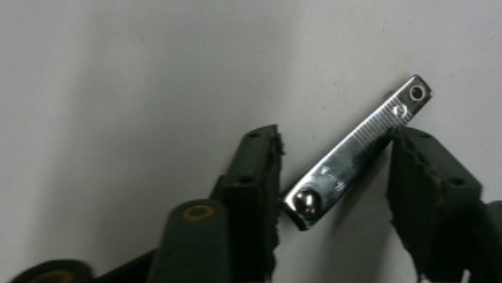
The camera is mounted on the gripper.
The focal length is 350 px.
[request] What would you say the width of the slim shiny metal bar is?
[reply] About 0.4 inches.
[request] Length of the slim shiny metal bar (longest side)?
[reply] Roughly 2.3 inches at its longest.
[request] Could you estimate how far the slim shiny metal bar is from the camera?
[reply] Estimated at 4.0 inches.
